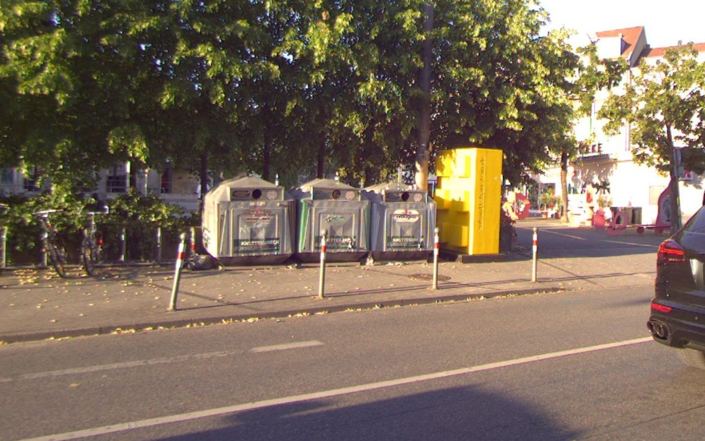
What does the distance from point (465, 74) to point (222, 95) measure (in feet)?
17.7

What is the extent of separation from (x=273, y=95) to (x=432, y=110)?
386cm

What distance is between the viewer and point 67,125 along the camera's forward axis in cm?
1110

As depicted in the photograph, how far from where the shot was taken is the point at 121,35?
10.6m

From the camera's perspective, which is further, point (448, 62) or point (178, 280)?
point (448, 62)

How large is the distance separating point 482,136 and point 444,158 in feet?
4.63

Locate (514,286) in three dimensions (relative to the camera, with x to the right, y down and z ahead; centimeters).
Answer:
(273, 106, 981)

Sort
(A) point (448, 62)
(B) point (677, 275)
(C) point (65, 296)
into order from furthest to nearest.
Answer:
(A) point (448, 62)
(C) point (65, 296)
(B) point (677, 275)

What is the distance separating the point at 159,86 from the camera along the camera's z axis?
35.5 ft

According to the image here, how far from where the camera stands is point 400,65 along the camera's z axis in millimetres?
12245

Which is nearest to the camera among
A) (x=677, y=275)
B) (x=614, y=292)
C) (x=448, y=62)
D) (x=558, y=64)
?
(x=677, y=275)

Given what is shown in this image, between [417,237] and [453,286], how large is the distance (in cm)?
297

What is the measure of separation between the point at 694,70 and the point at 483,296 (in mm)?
18901

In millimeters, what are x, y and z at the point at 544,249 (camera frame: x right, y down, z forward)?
(4820, 714, 14571)

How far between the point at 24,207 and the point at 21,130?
145 centimetres

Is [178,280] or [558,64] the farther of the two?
[558,64]

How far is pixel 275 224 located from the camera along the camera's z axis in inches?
437

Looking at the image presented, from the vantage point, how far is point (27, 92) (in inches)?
409

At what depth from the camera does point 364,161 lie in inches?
553

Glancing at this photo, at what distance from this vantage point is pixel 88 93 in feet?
35.2

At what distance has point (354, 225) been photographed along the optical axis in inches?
462

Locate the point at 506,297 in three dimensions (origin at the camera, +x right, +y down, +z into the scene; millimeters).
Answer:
(2333, 1115, 8821)

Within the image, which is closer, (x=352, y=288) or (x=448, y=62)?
(x=352, y=288)
